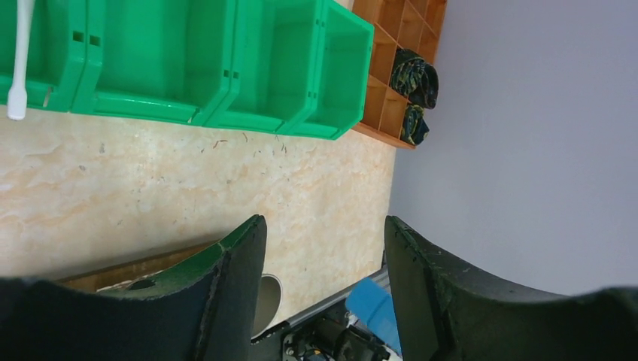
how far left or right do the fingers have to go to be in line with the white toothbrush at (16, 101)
left by 22.1cm
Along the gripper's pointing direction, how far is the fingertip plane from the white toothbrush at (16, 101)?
11.1cm
